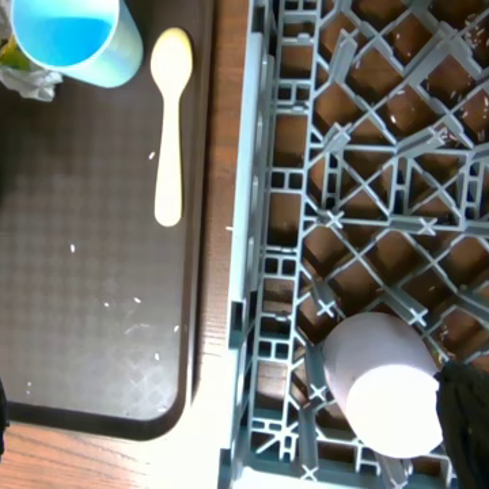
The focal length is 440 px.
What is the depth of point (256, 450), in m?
0.36
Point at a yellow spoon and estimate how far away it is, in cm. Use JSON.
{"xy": [171, 49], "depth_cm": 35.4}
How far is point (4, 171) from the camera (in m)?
0.40
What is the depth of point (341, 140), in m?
0.27
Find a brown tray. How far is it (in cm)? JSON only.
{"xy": [75, 319], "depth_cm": 39.4}
